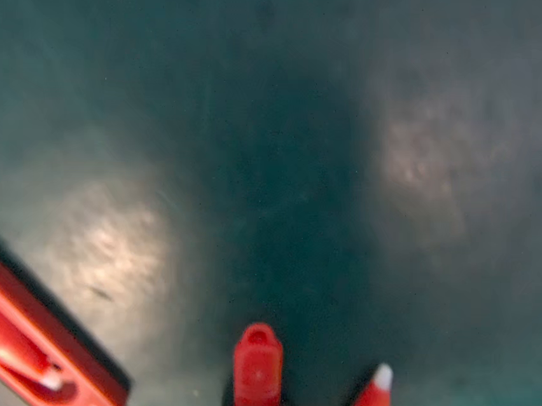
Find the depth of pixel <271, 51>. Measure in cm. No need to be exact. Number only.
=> 7
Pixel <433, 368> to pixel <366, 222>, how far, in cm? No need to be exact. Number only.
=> 4
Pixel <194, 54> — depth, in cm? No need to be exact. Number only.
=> 6
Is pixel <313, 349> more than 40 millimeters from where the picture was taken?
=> yes
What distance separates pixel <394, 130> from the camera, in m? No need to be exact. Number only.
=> 0.07
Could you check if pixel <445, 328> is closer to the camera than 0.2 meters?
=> yes
